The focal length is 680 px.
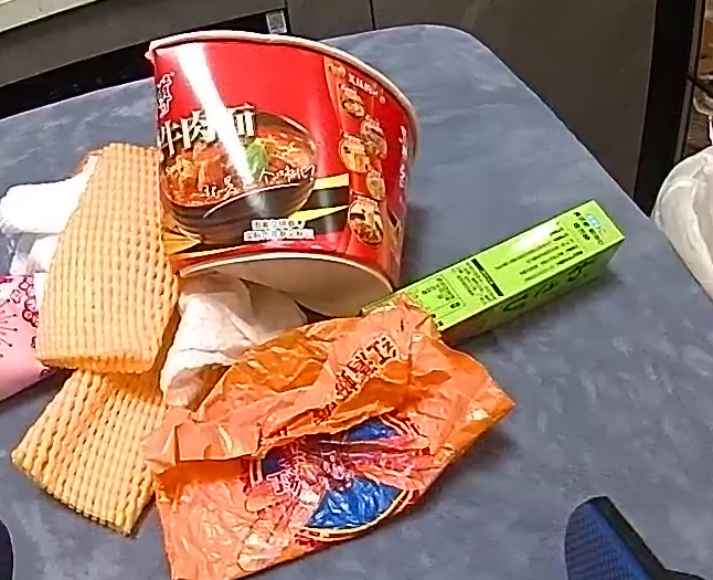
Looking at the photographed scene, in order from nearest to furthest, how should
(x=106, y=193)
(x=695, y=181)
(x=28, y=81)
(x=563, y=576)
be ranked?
(x=563, y=576), (x=106, y=193), (x=695, y=181), (x=28, y=81)

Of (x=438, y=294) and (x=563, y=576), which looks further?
(x=438, y=294)

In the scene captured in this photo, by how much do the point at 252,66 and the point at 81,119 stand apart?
349 mm

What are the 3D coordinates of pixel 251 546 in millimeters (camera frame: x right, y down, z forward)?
(-40, 101, 252)

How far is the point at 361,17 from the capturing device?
90.8cm

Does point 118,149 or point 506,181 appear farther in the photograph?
point 506,181

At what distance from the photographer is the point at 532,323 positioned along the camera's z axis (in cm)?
34.6

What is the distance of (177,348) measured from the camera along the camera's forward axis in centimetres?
28.9

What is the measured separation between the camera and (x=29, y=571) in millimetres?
256

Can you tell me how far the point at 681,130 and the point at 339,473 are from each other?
3.917 feet

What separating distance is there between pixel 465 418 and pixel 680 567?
11.3cm

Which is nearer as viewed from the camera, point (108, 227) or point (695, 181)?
point (108, 227)

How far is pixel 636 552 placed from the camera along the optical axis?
9.2cm

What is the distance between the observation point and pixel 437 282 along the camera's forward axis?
31.0 centimetres

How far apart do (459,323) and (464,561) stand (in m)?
0.10

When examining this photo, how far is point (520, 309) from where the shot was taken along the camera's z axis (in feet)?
1.10

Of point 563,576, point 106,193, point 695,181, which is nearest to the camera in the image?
point 563,576

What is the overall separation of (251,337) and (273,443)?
6.1 cm

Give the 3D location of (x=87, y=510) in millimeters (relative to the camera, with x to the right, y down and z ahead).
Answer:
(-114, 95, 264)

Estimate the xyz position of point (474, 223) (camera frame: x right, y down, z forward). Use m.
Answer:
(0.072, -0.040, 0.407)

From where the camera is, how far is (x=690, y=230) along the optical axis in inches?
14.75

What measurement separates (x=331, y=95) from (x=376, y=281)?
0.281 ft

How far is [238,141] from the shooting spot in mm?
276
